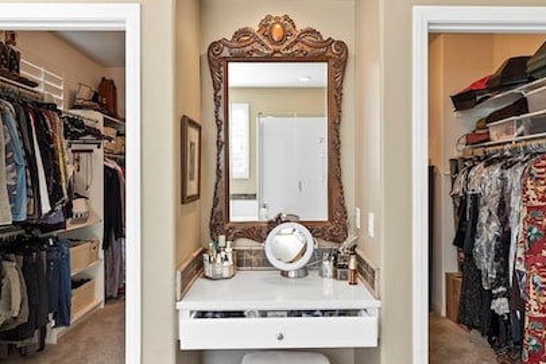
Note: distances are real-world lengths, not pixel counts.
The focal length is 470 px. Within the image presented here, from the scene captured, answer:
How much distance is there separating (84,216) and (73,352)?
3.88ft

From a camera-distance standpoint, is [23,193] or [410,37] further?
[23,193]

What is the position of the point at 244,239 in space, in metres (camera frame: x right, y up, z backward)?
(-0.16, -0.33, -2.76)

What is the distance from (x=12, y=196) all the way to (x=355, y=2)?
7.54ft

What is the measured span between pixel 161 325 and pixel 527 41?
352 cm

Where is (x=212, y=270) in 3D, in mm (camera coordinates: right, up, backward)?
(-311, -457, -2455)

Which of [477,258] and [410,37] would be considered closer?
[410,37]

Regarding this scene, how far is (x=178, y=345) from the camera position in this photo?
6.90ft

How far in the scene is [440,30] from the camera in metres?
2.01

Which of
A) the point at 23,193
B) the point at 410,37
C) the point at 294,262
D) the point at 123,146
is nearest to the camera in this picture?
the point at 410,37

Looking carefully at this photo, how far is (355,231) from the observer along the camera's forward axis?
2.69 meters

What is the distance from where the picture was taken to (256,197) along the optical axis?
9.02 ft

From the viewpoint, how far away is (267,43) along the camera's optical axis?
8.77 feet

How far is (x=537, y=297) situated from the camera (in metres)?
2.66

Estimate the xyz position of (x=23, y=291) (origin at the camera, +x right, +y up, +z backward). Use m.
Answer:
(-1.61, -0.71, -3.14)

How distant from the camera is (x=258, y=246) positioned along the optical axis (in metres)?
2.76

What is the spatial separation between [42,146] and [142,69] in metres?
1.52

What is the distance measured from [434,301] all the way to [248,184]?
2.44 meters

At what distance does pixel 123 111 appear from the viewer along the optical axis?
526 cm

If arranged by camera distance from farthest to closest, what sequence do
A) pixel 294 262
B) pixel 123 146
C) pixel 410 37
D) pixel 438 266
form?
pixel 123 146 → pixel 438 266 → pixel 294 262 → pixel 410 37

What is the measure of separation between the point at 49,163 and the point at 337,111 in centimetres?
196

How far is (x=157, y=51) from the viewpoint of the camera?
2.00 meters

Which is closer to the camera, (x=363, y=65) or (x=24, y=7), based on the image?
(x=24, y=7)
